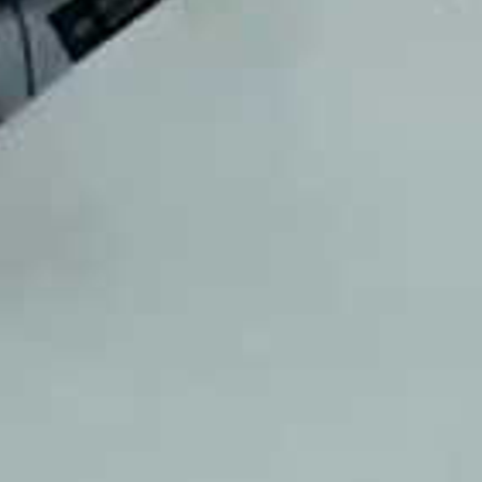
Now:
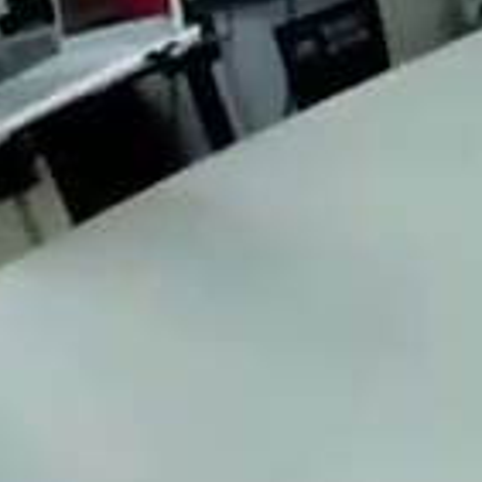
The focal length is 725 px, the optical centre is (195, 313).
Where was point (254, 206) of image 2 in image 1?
[2, 187]
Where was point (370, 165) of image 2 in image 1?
[105, 116]
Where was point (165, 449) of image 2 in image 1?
out of view
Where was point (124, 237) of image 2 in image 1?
out of view
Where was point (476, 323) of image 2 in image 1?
[187, 230]
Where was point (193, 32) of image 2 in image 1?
out of view
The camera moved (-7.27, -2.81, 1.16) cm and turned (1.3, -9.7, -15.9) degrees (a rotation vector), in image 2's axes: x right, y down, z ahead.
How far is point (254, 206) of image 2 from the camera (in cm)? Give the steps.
In image 1: (2, 187)
Lens distortion: too large to triangulate
Depth by eye ≈ 55.4 cm
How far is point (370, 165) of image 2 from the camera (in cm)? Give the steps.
In image 1: (105, 116)
Lens distortion: too large to triangulate
Depth by eye ≈ 55.8 cm
